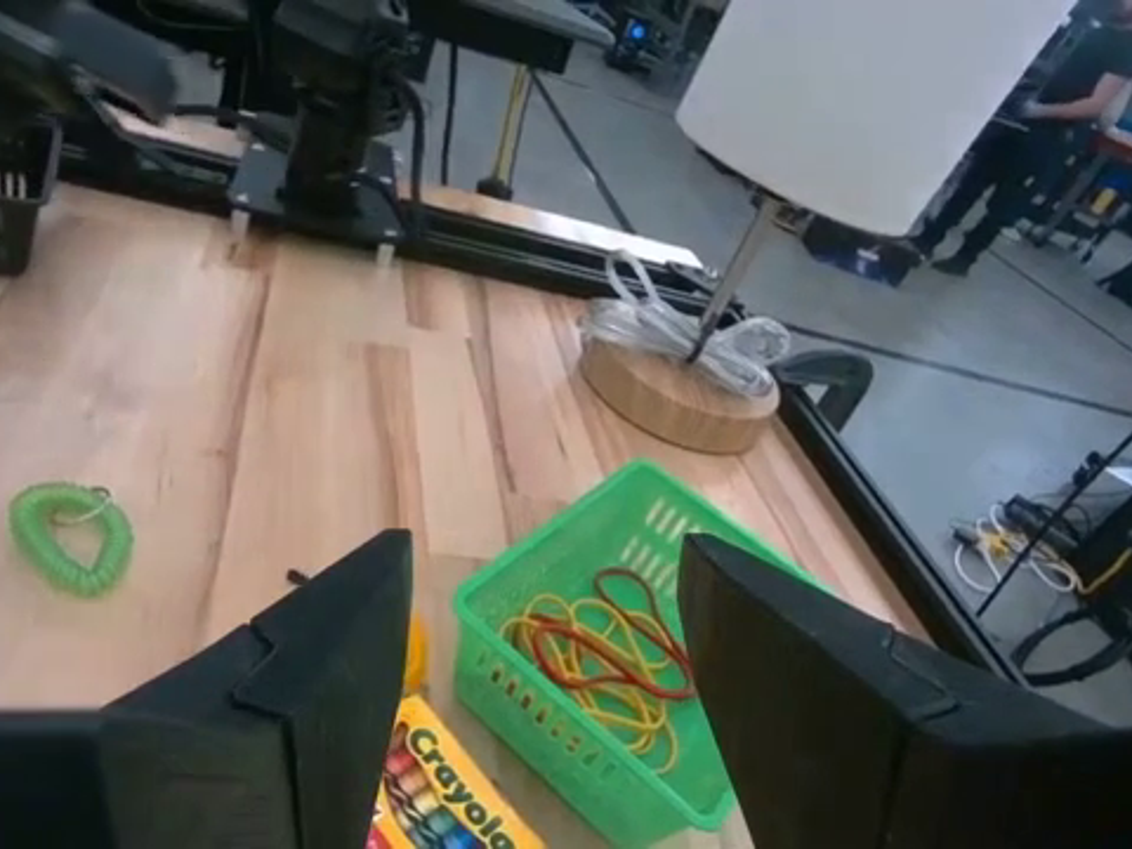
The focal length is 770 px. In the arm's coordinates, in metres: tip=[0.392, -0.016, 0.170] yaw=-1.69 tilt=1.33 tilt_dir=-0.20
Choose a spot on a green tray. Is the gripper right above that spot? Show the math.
Green tray: pixel (619, 626)
Spot straight below the gripper: below the picture
Offset right in the picture: about 0.108 m
Offset up in the picture: about 0.162 m
Picture right, in the arm's axes = (cos(yaw), sin(yaw)) = (cos(-1.69), sin(-1.69)) = (-0.119, -0.993)
Picture up, in the arm's axes = (-sin(yaw), cos(yaw)) = (0.993, -0.119)
Move = offset right * picture right + offset up * picture up = 0.108 * (-0.119, -0.993) + 0.162 * (0.993, -0.119) = (0.148, -0.127) m
New position = tip + move = (0.392, -0.016) + (0.148, -0.127) = (0.540, -0.143) m
Distance to move = sqrt(0.148^2 + (-0.127)^2) = 0.195 m
Lined up (within 0.02 m)? 0.195 >= 0.02, so no
